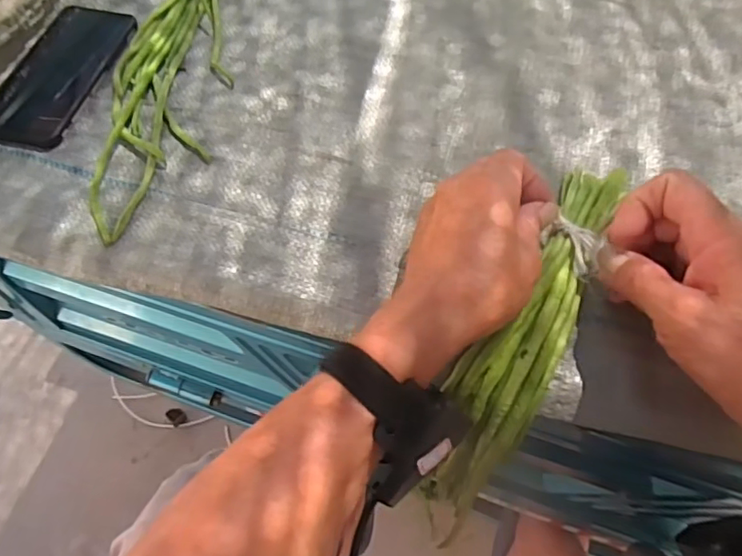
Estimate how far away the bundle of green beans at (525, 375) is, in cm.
36.0
